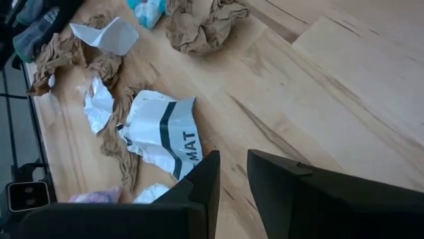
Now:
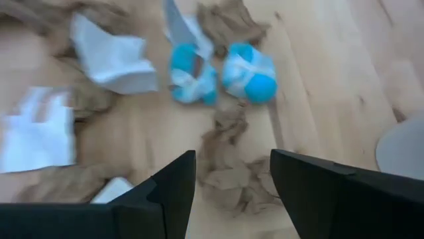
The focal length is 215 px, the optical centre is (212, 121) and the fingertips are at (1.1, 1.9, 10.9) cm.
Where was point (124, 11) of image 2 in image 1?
[99, 15]
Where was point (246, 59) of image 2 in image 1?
out of view
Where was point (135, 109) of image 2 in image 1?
[135, 55]
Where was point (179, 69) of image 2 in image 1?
[136, 6]
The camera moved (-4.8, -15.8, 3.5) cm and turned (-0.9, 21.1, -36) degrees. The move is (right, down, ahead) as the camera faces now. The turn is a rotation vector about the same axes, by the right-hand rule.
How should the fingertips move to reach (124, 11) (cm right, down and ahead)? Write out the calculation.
Match in image 1: (99, 15)
Lens distortion: small
Without the rotation = (99, 15) rotated by (0.9, -21.1, 36) degrees = (94, -100)
Shift in y = -100 - 11 = -111 px
Pixels from centre = -100 - 121 = -221 px
Depth = (focal length * move down - pixels from centre * move ahead) / shift = (215 * (-15.8) - (-221) * 3.5) / (-111) = (-3397 - (-773.5)) / (-111) = -2623.5 / (-111) = 23.6 cm
Right of the camera ~ -9.9 cm
Down from the camera ~ -12.1 cm
From the fingertips = (right, down, depth) - fingertips = (-9.9, -12.1, 23.6) - (1.1, 1.9, 10.9) = (-11.0, -14.0, 12.7) cm
If I closed now, would that point be between the fingertips? no
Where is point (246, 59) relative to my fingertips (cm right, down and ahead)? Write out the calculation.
Match in image 1: out of view, so can't triangulate
Estimated depth ~ 19.5 cm
Right of the camera = (x - centre x) * depth / focal length = (246 - 212) * 19.5 / 215 = 3.1 cm
Down from the camera = (y - centre y) * depth / focal length = (59 - 121) * 19.5 / 215 = -5.6 cm
From the fingertips = (right, down, depth) - fingertips = (3.1, -5.6, 19.5) - (1.1, 1.9, 10.9) = (2.0, -7.5, 8.6) cm
If I closed now, would that point be between the fingertips? no
